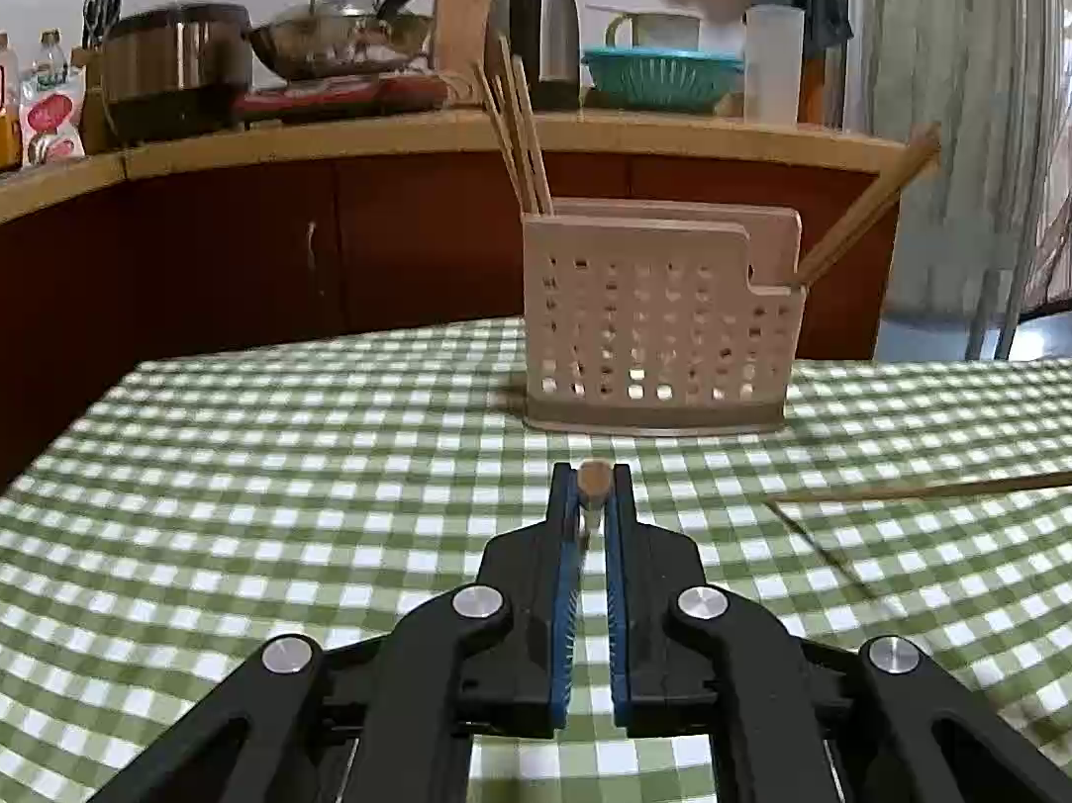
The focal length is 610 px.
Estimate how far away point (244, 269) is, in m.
0.74
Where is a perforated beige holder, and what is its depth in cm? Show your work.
Position in the image: (661, 313)
Edges: (525, 314), (801, 320)
Apparent size = √((801 - 525)² + (320 - 314)²) = 276 px
True size ≈ 17.9 cm
Depth = focal length × true size / apparent size = 610 × 17.9 / 276 = 39.6 cm
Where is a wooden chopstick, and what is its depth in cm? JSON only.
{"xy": [870, 206], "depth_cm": 32.7}
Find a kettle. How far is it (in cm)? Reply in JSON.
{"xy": [535, 5], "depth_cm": 75.7}
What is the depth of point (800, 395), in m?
0.47
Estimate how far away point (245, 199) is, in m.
0.70
